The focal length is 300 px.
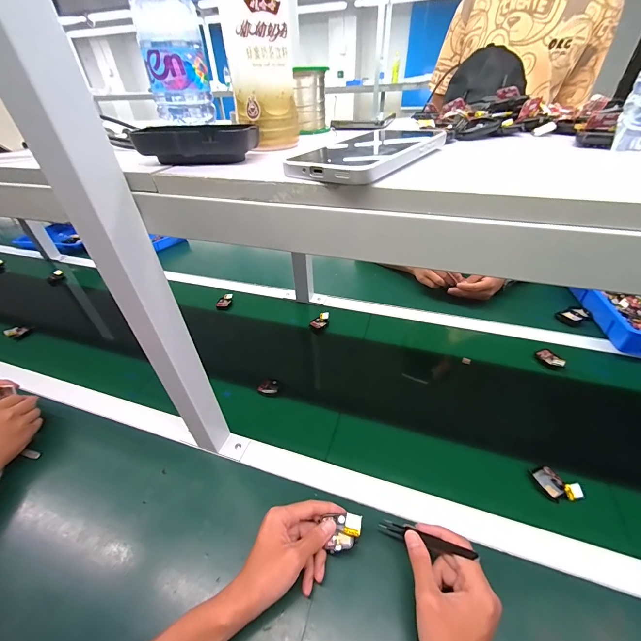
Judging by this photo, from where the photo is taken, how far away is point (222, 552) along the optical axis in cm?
39.0

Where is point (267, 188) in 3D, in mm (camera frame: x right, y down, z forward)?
(-41, -102, 233)

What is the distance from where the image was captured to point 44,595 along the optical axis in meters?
0.37

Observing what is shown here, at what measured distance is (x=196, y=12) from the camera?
488mm

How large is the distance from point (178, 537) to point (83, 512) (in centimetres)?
15.6

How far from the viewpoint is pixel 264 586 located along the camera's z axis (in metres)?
0.32

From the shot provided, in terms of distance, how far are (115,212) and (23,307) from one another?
1174mm

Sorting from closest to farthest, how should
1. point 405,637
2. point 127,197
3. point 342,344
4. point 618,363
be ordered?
point 127,197
point 405,637
point 618,363
point 342,344

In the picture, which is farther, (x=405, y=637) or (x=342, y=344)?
(x=342, y=344)

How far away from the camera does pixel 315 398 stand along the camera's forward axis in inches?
37.93

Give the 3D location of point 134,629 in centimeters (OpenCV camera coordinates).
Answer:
(-21.0, 34.9, 34.1)

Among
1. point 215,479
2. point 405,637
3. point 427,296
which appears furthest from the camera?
point 427,296

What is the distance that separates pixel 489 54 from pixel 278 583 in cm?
99.0

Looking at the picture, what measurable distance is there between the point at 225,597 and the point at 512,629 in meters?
0.32

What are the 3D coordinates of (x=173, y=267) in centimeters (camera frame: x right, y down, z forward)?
(-50.6, -18.1, 103.8)

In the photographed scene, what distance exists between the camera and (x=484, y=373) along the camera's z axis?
788mm

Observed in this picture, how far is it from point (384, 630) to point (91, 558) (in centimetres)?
37.4

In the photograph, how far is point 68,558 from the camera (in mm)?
392

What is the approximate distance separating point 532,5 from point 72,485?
1.51 metres

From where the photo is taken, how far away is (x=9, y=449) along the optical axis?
1.544 ft

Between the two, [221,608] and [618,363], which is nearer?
[221,608]

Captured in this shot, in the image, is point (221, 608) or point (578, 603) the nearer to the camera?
point (221, 608)

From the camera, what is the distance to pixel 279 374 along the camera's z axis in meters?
0.89
